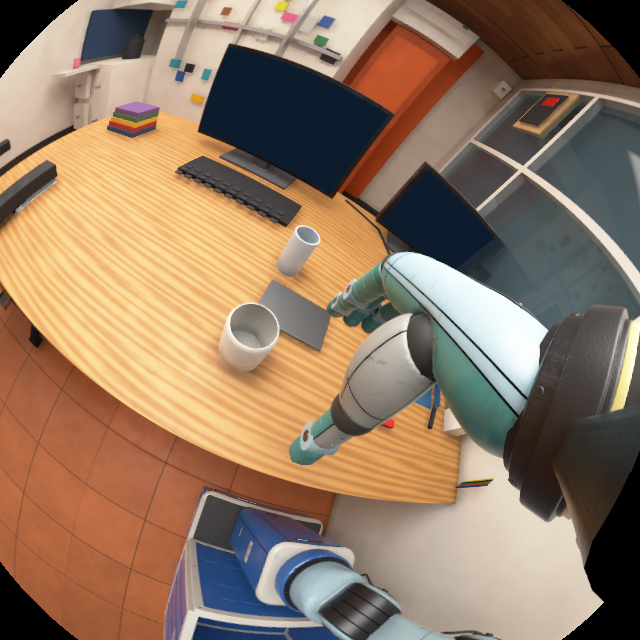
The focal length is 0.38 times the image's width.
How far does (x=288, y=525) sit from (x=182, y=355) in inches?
25.86

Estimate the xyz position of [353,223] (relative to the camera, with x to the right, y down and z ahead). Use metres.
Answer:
(0.142, -0.409, 0.962)

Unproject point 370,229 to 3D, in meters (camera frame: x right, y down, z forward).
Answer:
(0.225, -0.403, 1.011)

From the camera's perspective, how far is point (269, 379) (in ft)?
1.597

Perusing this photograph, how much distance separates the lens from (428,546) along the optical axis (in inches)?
19.58

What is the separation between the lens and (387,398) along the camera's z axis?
0.091 m

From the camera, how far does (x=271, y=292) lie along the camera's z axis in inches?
22.57

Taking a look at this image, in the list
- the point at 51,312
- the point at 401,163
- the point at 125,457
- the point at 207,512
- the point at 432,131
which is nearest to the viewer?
the point at 51,312

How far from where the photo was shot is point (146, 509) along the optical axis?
629 mm

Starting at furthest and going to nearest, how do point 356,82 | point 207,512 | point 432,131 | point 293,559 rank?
point 432,131, point 356,82, point 207,512, point 293,559

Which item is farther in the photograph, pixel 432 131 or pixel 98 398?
pixel 432 131

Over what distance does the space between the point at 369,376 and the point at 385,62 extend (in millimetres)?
2600

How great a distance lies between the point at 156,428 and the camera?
0.846m

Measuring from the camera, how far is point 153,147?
62.9 cm

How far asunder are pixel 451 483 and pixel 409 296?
0.813 metres

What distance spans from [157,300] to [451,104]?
2.926 m

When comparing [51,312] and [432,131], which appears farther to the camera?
[432,131]

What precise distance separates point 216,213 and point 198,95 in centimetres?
224.0

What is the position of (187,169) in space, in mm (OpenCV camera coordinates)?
(-451, -512, 625)

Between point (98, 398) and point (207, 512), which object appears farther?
point (98, 398)

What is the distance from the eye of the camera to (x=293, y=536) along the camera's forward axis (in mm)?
472

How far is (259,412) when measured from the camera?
443 mm

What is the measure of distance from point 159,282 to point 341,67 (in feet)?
7.110
